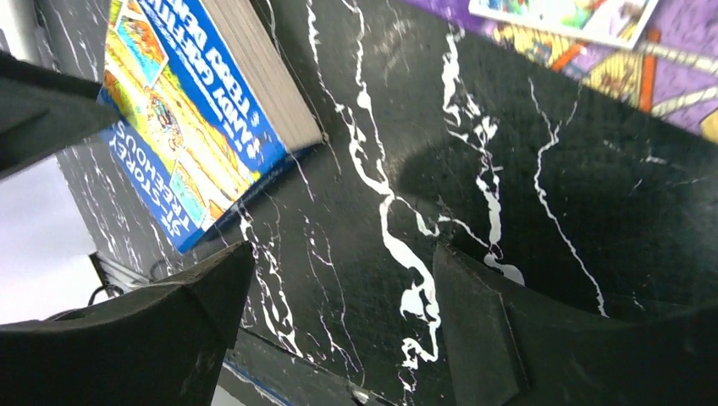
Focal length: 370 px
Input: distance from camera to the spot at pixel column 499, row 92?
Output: 0.117 m
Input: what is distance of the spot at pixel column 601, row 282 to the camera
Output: 0.117 m
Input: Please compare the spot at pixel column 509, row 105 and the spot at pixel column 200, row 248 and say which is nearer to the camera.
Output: The spot at pixel column 509, row 105
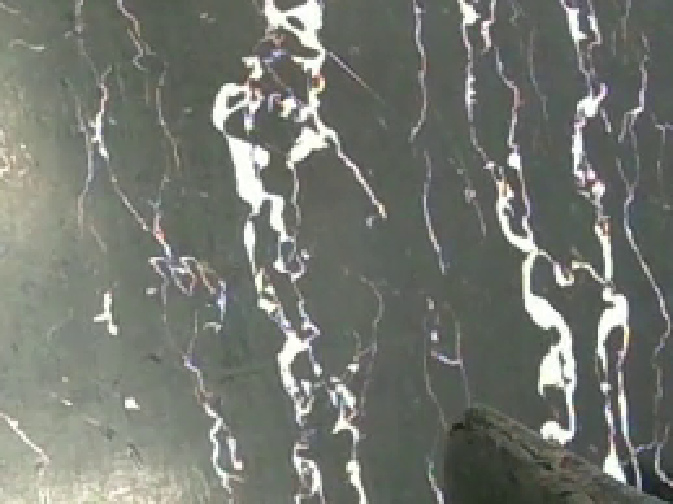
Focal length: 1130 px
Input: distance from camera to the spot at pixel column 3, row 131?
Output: 0.391 m
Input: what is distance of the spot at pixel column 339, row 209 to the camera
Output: 0.474 m
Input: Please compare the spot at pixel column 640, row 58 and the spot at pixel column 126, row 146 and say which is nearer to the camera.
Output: The spot at pixel column 126, row 146
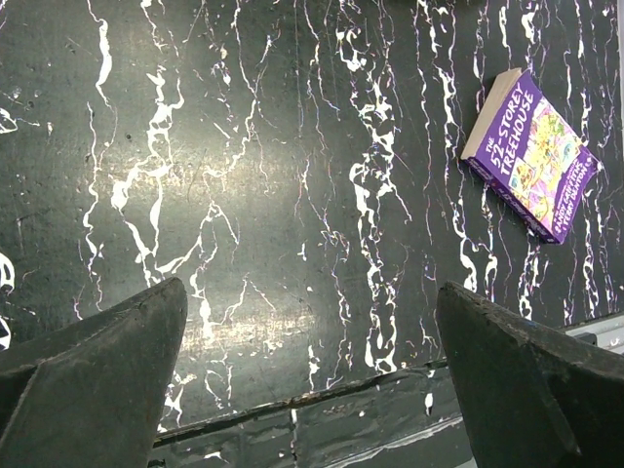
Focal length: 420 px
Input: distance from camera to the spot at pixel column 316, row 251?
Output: 0.395 m
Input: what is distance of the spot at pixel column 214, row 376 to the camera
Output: 0.347 m
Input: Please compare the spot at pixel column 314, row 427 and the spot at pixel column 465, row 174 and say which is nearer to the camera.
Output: The spot at pixel column 314, row 427
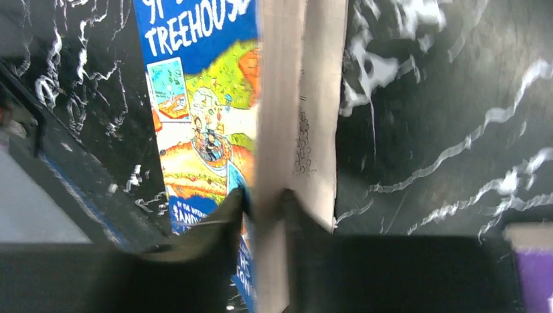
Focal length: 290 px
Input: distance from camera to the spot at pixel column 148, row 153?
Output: 0.260 m
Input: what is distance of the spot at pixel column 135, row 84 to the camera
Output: 0.238 m
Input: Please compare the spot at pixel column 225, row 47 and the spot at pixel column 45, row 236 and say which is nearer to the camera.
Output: The spot at pixel column 225, row 47
